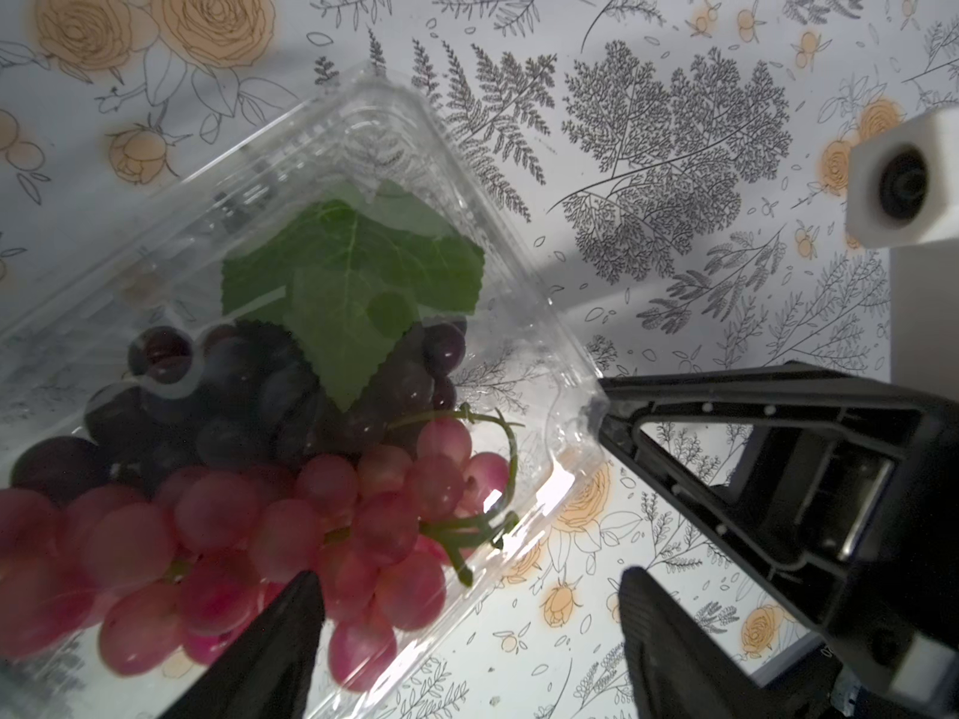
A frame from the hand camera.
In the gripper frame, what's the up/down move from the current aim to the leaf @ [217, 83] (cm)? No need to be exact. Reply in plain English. Go 11cm up.
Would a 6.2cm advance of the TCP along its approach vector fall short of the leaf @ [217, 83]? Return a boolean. True
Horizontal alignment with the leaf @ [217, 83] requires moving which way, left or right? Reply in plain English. Left, I think.
